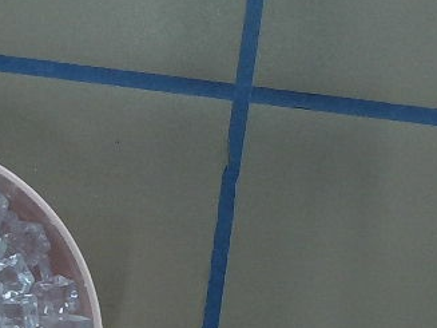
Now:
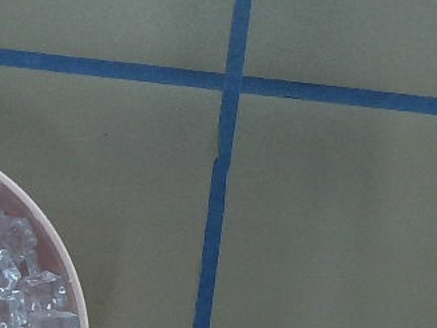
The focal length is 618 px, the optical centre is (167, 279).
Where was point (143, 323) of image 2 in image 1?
[152, 327]
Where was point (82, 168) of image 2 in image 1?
[93, 174]
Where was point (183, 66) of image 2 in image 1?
[194, 76]
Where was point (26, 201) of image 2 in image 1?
[42, 207]
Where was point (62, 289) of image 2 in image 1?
[74, 293]
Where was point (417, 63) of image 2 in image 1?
[423, 75]
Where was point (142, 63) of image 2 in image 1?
[154, 73]
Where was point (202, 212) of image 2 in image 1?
[211, 219]
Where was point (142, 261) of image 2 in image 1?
[151, 267]
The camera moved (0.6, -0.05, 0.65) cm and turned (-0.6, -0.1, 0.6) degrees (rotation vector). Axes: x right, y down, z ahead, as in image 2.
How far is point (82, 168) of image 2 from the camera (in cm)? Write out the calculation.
In image 1: (93, 174)
Lens distortion: small
Without the rotation = (93, 174) rotated by (0.6, 0.1, -0.6) degrees = (93, 168)
Shift in x = 93 - 82 = 11 px
Pixels from centre = 93 - 167 = -74 px
Depth = (focal length · move right - pixels from centre · move ahead) / shift = (618 · 0.6 - (-74) · 0.65) / 11 = (370.8 - (-48.1)) / 11 = 418.9 / 11 = 38.1 cm
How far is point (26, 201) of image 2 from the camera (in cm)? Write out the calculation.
In image 1: (42, 207)
Lens distortion: small
Without the rotation = (42, 207) rotated by (0.6, 0.1, -0.6) degrees = (42, 202)
Shift in x = 42 - 26 = 16 px
Pixels from centre = 42 - 167 = -125 px
Depth = (focal length · move right - pixels from centre · move ahead) / shift = (618 · 0.6 - (-125) · 0.65) / 16 = (370.8 - (-81.25)) / 16 = 452.05 / 16 = 28.3 cm
